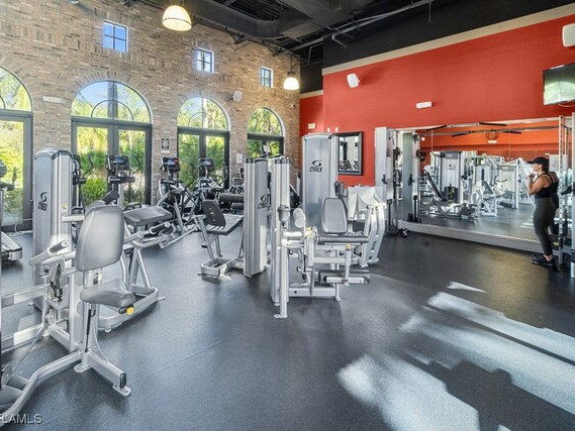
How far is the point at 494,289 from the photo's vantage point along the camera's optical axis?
4.20 metres

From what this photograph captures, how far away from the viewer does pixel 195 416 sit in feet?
6.71

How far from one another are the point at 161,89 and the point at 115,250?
25.1ft

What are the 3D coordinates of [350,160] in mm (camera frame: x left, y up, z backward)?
(-1552, 1349, -9189)

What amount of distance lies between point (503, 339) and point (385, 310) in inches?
39.7

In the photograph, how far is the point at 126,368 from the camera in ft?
8.30

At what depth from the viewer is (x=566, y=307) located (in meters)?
3.61

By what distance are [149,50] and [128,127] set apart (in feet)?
6.18

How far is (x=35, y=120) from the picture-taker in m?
7.26

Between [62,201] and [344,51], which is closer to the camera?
[62,201]

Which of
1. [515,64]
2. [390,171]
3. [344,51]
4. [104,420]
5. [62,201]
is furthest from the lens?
[344,51]

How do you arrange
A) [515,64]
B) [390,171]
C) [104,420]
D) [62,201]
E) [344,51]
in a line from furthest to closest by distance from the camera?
1. [344,51]
2. [390,171]
3. [515,64]
4. [62,201]
5. [104,420]

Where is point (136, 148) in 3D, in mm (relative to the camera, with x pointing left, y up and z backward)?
(3519, 1561, -8801)

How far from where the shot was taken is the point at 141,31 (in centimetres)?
863

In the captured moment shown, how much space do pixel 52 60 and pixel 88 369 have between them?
7147mm

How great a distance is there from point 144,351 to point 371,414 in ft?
5.52

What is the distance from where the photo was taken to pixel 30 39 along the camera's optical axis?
712 centimetres

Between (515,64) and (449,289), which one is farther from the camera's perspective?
(515,64)

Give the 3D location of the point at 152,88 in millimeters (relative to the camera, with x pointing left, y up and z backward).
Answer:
(3184, 2998, -8849)

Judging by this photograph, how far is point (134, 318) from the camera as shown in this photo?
3.38m

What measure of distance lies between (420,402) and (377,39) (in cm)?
827

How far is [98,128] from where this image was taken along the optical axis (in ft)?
27.0

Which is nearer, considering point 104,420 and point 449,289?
point 104,420
